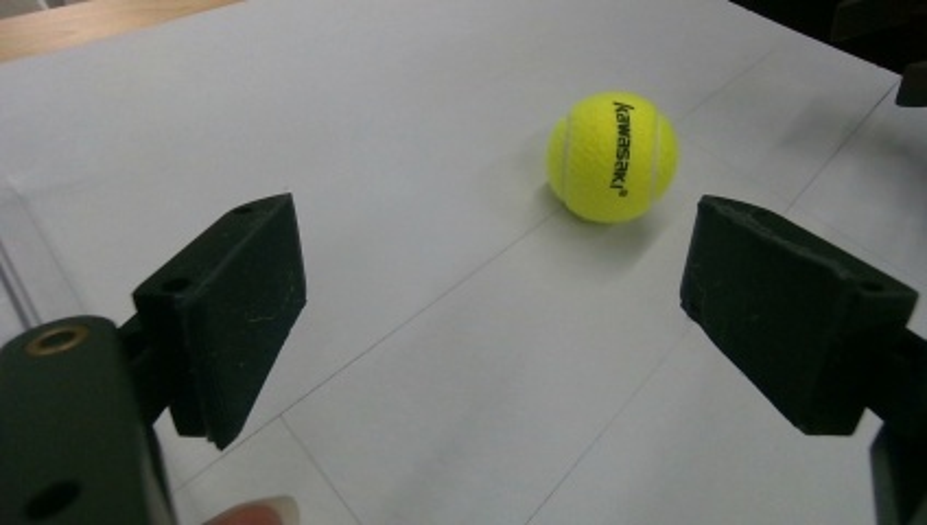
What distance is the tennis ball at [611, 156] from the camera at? Roughly 22.0 centimeters.
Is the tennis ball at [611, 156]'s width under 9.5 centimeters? Yes.
